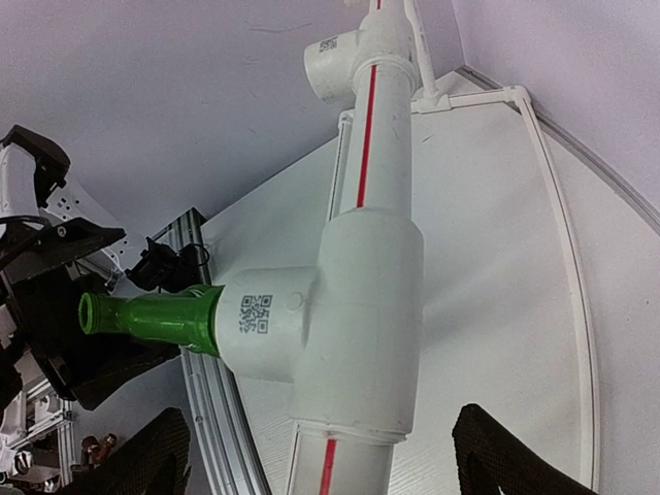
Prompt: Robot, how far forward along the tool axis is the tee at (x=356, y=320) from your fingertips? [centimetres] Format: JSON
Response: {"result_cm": 1.2}

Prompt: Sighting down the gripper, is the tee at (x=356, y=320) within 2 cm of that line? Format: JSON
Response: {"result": false}

